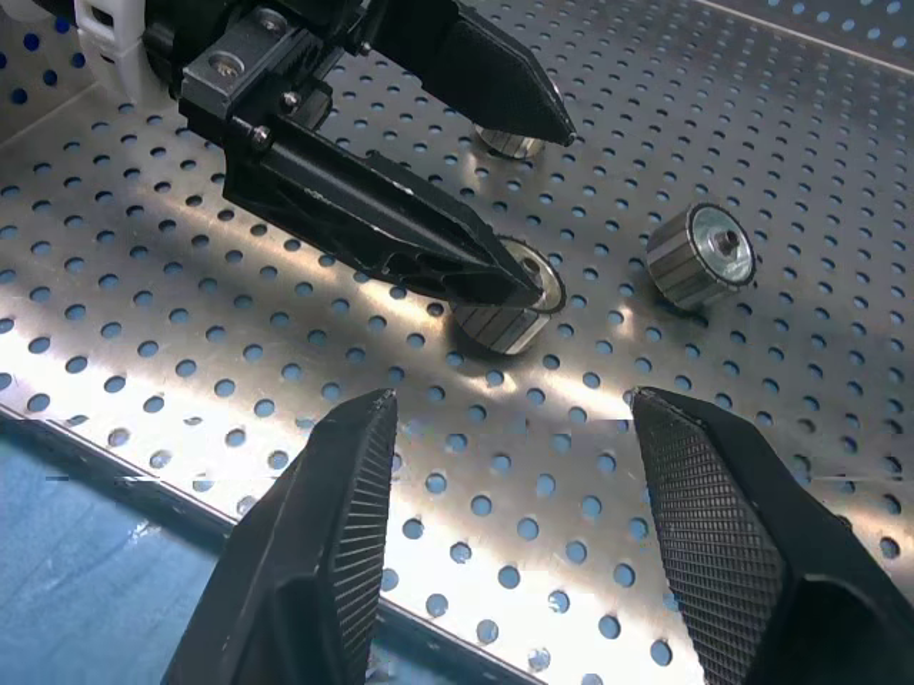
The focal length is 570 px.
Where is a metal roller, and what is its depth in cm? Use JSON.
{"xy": [700, 253], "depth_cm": 22.0}
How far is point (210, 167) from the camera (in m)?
0.24
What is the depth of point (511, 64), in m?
0.18
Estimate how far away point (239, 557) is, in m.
0.07
